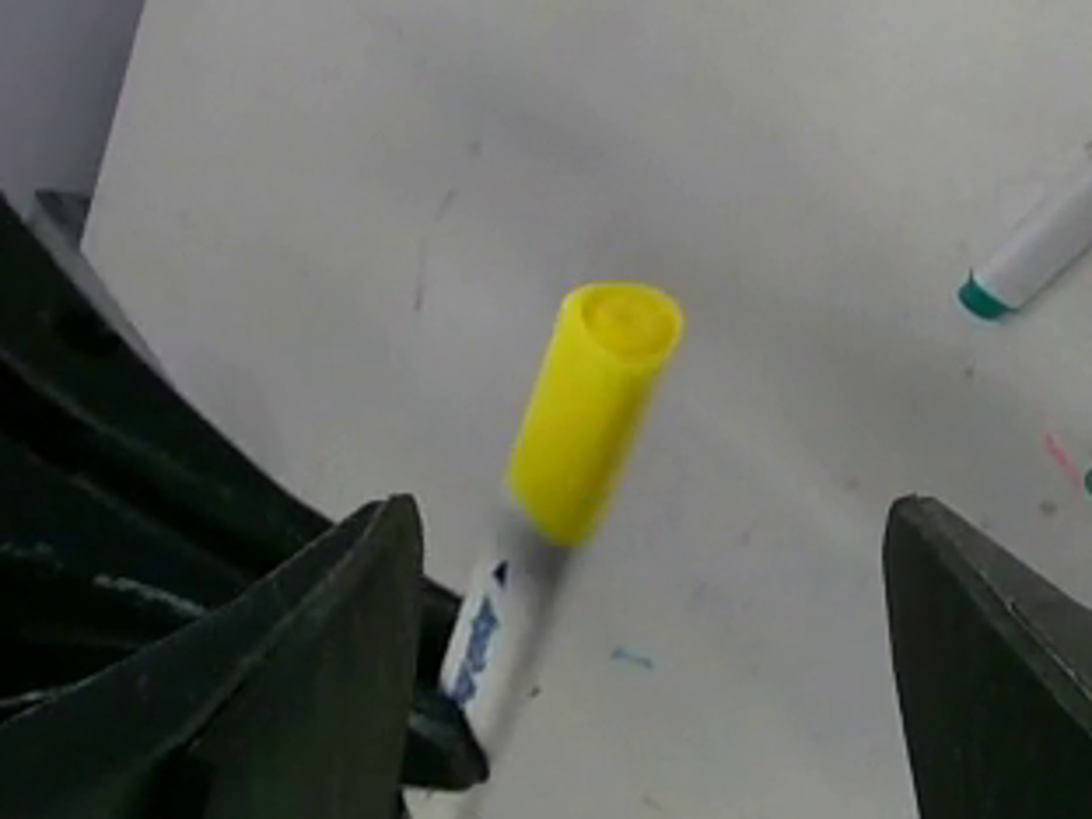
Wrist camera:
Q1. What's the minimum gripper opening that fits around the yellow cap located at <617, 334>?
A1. 0.01 metres.

